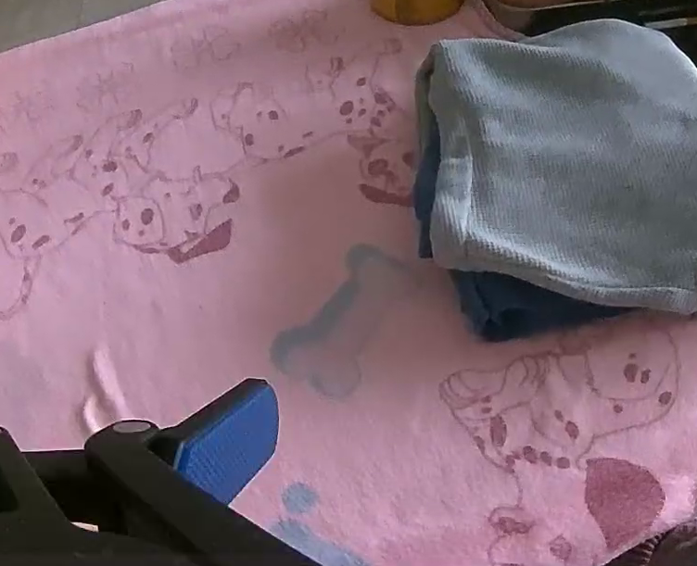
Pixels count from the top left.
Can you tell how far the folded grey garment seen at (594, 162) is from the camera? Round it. Around 41 cm
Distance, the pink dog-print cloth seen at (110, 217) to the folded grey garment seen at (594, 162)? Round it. Around 35 cm
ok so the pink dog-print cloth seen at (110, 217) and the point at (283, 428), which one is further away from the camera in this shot The pink dog-print cloth seen at (110, 217)
